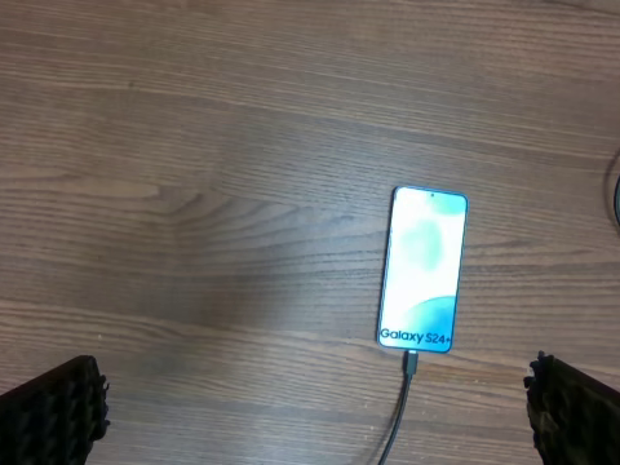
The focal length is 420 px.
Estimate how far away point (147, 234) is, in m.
0.392
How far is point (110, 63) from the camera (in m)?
0.392
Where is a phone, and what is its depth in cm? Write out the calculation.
Location: (421, 277)
Endpoints: (413, 349), (431, 189)
Size in pixels = sqrt((431 - 413)^2 + (349 - 189)^2) = 161 px
Actual size: about 15.6 cm
Depth = focal length * actual size / size in pixels = 420 * 15.6 / 161 = 40.7 cm
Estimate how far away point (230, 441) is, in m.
0.396
